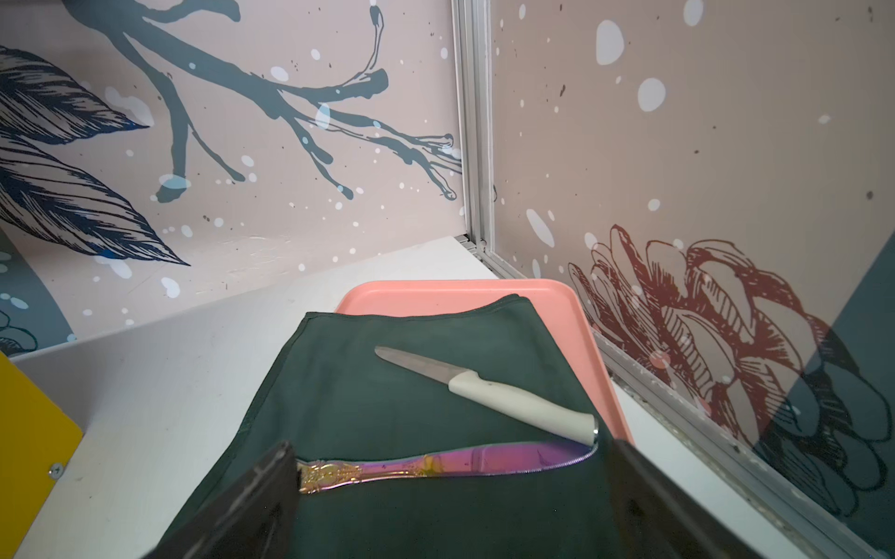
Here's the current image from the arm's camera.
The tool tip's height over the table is 5 inches.
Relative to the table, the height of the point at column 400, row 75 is 9 inches.
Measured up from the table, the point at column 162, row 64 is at 10 inches.
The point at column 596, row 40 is 9 inches above the table.
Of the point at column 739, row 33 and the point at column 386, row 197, the point at column 386, row 197 is lower.
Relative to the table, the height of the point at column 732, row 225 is 4 inches.
